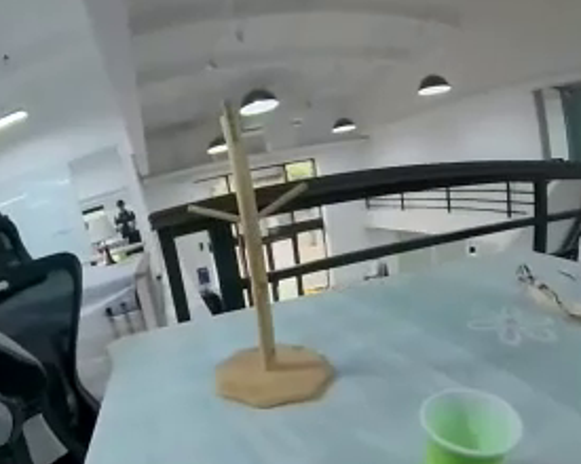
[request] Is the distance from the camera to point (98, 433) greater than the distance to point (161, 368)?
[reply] no
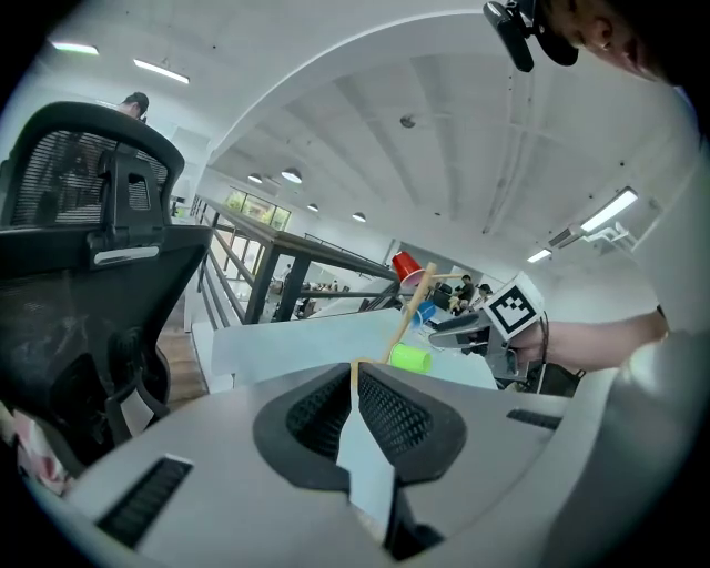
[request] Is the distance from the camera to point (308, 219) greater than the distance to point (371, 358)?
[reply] yes
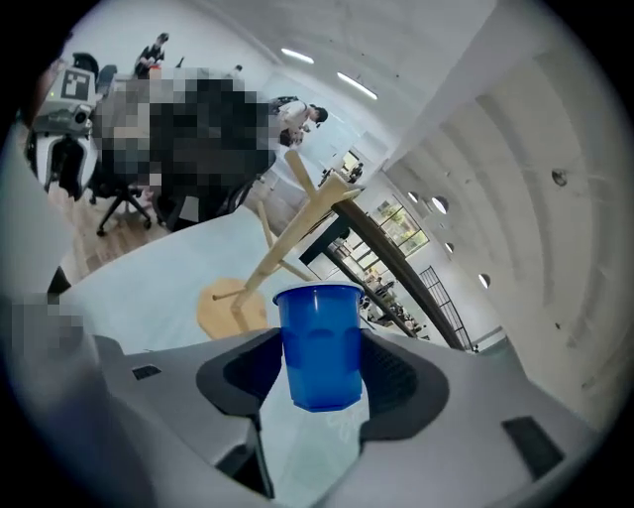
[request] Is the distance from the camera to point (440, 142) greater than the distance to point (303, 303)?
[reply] yes
